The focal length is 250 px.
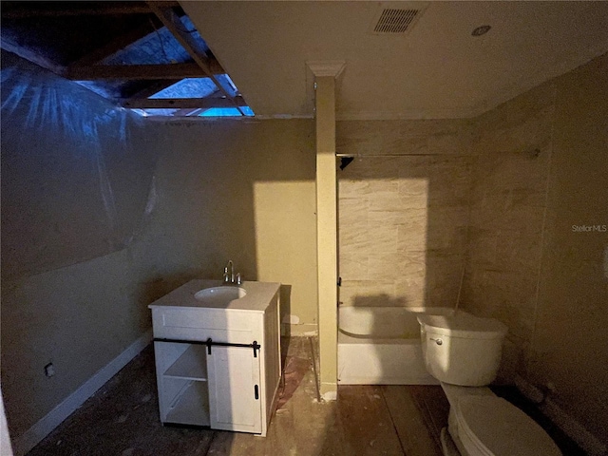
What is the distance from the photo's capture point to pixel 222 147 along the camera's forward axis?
248 centimetres

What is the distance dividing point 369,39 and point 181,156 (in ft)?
6.53

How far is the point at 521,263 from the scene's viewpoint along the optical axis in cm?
184

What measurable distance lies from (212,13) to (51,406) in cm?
240

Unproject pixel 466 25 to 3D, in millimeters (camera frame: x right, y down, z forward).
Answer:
(763, -950, 1172)

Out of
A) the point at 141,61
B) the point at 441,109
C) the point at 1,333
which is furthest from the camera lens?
the point at 441,109

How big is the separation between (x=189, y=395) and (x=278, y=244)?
1400mm

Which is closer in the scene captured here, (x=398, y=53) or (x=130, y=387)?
(x=398, y=53)

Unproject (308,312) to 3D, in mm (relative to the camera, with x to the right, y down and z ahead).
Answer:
(45, 879, 2613)

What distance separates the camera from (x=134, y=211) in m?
2.28

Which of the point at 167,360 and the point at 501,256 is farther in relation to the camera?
the point at 501,256

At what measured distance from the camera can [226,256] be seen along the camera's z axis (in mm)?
2578

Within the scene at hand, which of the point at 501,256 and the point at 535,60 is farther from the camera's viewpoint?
the point at 501,256

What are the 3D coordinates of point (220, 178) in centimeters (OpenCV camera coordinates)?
(-83, -50, 251)

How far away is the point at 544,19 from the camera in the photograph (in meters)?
1.13

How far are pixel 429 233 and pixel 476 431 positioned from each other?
1.66 metres

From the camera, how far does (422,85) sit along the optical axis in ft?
5.93

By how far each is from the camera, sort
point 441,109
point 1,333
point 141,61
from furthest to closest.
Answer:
1. point 441,109
2. point 141,61
3. point 1,333

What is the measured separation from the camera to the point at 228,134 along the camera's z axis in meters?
2.47

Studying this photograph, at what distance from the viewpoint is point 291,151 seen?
8.13 feet

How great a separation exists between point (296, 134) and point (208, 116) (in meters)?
0.88

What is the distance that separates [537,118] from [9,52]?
325cm

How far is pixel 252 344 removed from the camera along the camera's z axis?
4.63ft
